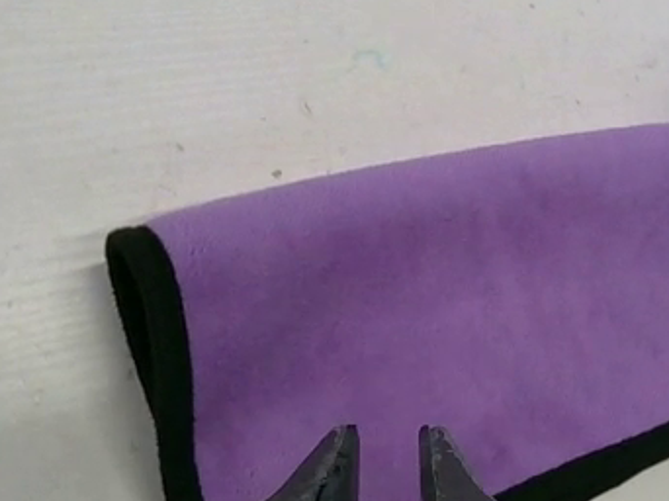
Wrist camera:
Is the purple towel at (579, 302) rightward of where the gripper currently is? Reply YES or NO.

YES.

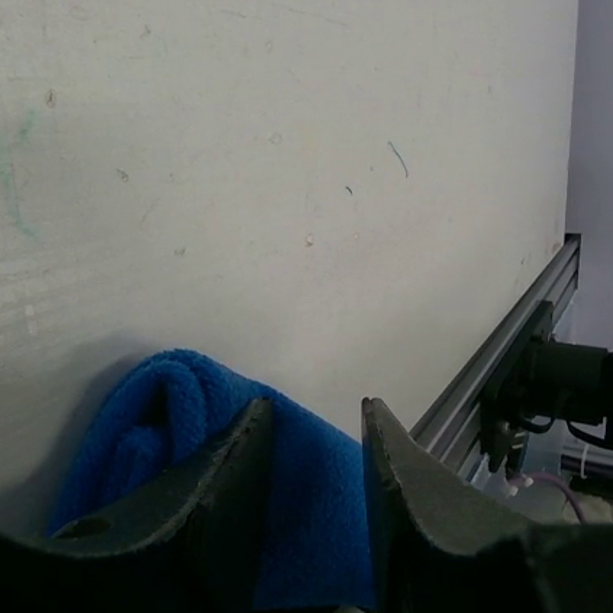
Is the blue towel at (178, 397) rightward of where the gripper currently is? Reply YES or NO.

NO.

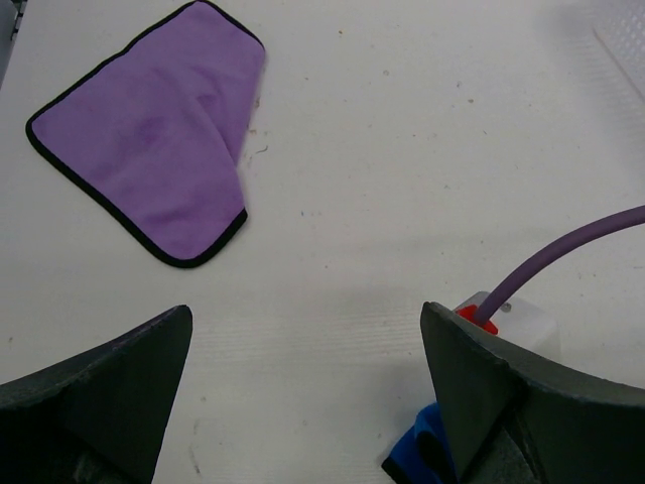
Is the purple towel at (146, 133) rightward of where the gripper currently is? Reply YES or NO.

NO.

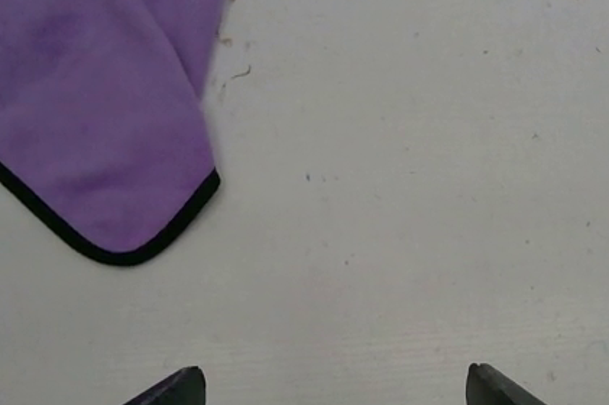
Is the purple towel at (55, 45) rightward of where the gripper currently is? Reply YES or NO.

NO.

